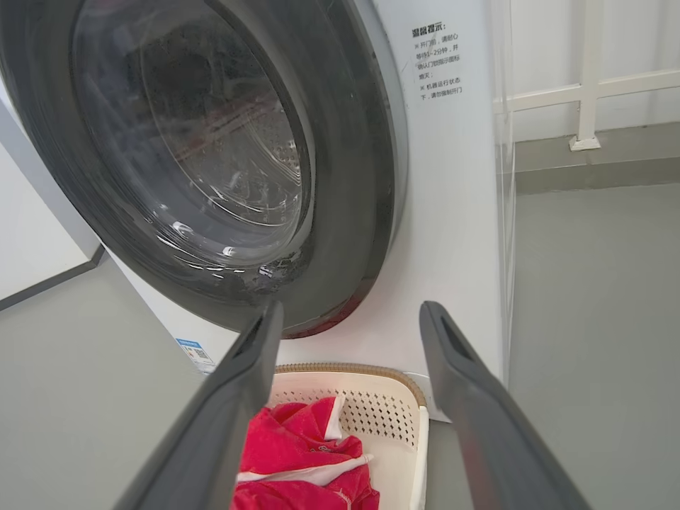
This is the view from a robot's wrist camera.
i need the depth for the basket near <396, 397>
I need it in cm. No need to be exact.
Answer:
Roughly 47cm.
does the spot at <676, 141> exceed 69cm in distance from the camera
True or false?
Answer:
True.
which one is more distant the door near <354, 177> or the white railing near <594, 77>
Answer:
The white railing.
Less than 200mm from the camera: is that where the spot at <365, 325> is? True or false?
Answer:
False.
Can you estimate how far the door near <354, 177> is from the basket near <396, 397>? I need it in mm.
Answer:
Roughly 324mm.
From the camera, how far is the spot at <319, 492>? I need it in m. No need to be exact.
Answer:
Roughly 0.39m.
